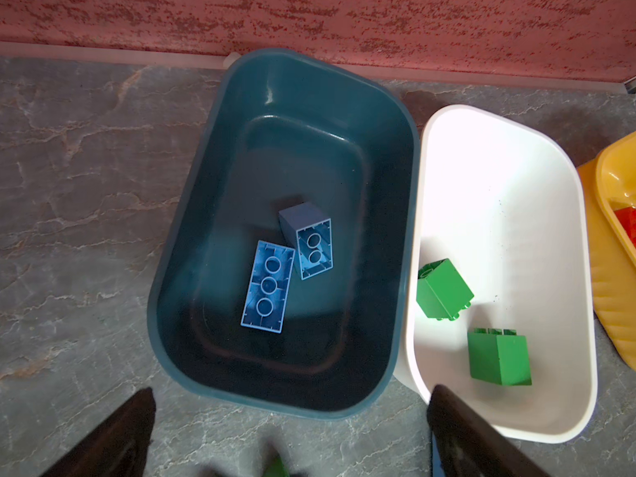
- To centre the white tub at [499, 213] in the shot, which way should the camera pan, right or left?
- Right
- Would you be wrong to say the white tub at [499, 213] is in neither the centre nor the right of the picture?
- Yes
